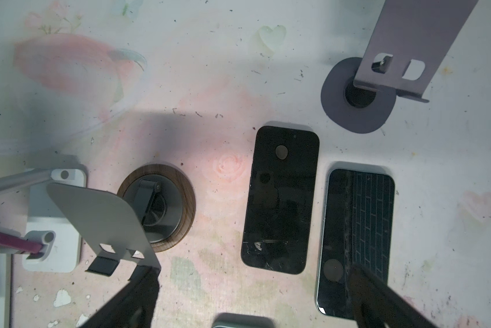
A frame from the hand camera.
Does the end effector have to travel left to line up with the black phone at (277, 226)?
No.
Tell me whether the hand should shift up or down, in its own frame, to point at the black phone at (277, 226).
Move the gripper down.
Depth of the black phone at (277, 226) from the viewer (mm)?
It's about 219mm away.
